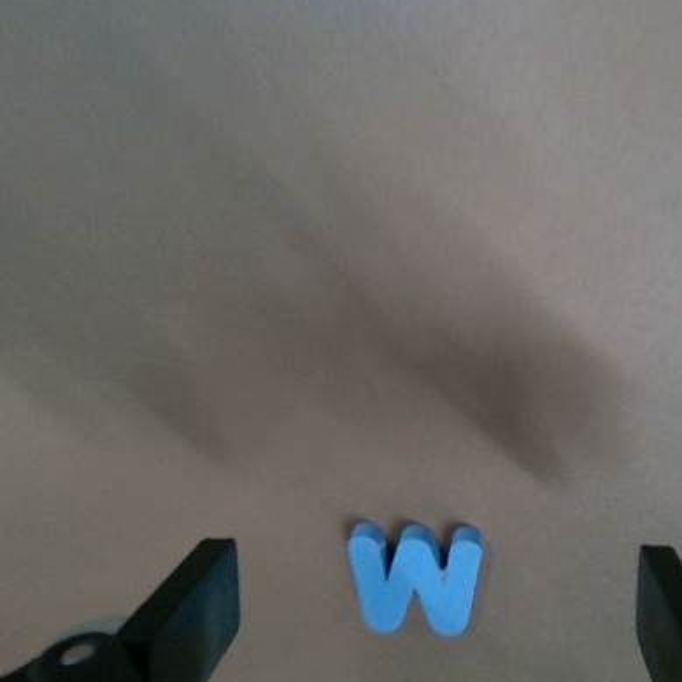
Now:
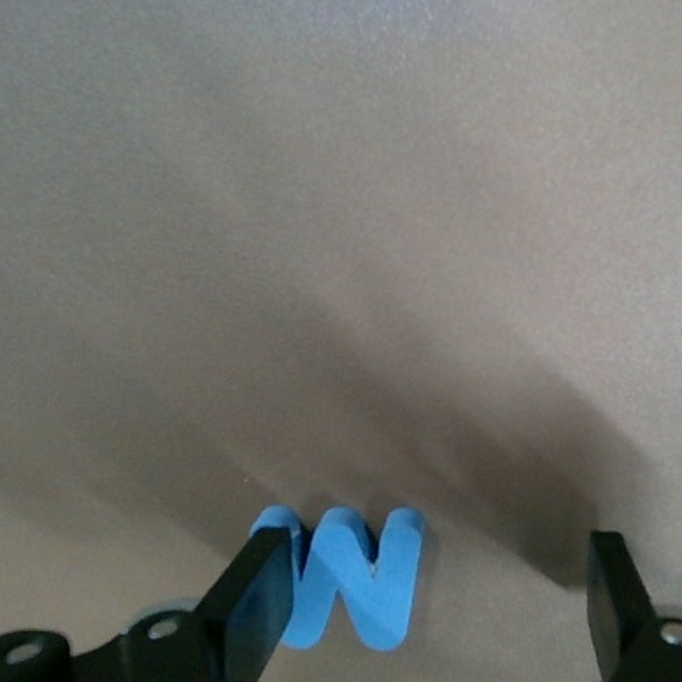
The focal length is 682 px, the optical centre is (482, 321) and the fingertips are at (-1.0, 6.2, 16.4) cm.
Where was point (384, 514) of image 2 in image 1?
[451, 531]
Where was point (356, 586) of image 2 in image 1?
[429, 586]
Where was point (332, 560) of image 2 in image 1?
[411, 566]
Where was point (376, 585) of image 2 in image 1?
[445, 585]
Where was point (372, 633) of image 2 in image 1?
[441, 623]
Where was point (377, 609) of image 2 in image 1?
[445, 604]
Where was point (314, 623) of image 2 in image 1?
[396, 613]
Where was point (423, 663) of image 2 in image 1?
[483, 646]
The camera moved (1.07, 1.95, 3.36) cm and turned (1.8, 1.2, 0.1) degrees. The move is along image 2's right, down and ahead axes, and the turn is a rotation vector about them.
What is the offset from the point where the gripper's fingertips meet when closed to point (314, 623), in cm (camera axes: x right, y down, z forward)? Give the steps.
Match in image 1: (396, 613)
Lens distortion: small
With the camera's turn undone = (396, 613) rotated by (-1.8, -1.2, -0.1) degrees = (381, 640)
Shift in x = 381 - 314 = 67 px
Pixels from centre = 381 - 482 = -101 px
Depth = (focal length * move right - pixels from centre * move ahead) / shift = (682 * 1.07 - (-101) * 3.36) / 67 = (729.74 - (-339.36)) / 67 = 1069.1 / 67 = 16.0 cm
Right of the camera = (x - centre x) * depth / focal length = (314 - 482) * 16.0 / 682 = -3.9 cm
Down from the camera = (y - centre y) * depth / focal length = (623 - 321) * 16.0 / 682 = 7.1 cm
Offset = (right, down, depth) - fingertips = (-3.9, 7.1, 16.0) - (-1.0, 6.2, 16.4) = (-2.9, 0.9, -0.4) cm
Between the fingers? maybe
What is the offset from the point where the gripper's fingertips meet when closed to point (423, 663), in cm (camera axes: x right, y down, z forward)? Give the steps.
Match in image 1: (483, 646)
Lens distortion: small
With the camera's turn undone = (483, 646) rotated by (-1.8, -1.2, -0.1) degrees = (469, 673)
Shift in x = 469 - 423 = 46 px
Pixels from centre = 469 - 482 = -13 px
Depth = (focal length * move right - pixels from centre * move ahead) / shift = (682 * 1.07 - (-13) * 3.36) / 46 = (729.74 - (-43.68)) / 46 = 773.42 / 46 = 16.8 cm
Right of the camera = (x - centre x) * depth / focal length = (423 - 482) * 16.8 / 682 = -1.5 cm
Down from the camera = (y - centre y) * depth / focal length = (663 - 321) * 16.8 / 682 = 8.4 cm
Offset = (right, down, depth) - fingertips = (-1.5, 8.4, 16.8) - (-1.0, 6.2, 16.4) = (-0.5, 2.2, 0.4) cm
Between the fingers? no
